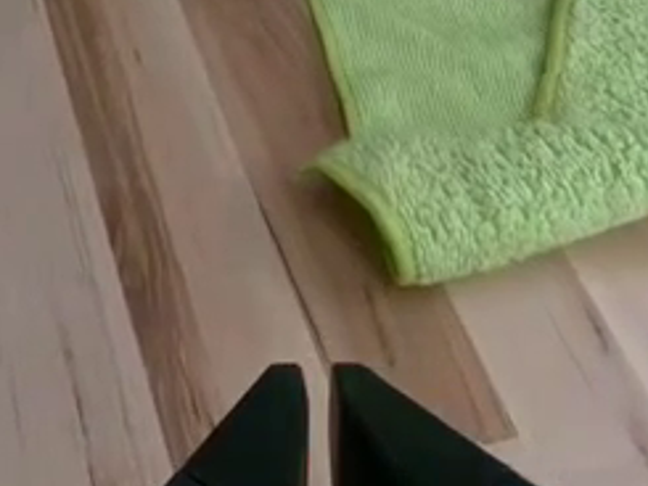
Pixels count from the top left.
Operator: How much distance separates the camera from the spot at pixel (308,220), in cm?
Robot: Its depth is about 24.8 cm.
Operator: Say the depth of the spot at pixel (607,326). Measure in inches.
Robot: The depth is 10.1 in.
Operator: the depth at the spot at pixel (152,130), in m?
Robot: Looks like 0.252 m.
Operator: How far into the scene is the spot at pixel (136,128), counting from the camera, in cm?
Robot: The depth is 25.0 cm.
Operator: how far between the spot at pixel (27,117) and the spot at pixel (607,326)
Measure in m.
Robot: Around 0.177 m, point to point.
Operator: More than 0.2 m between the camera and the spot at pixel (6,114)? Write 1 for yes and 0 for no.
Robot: 1
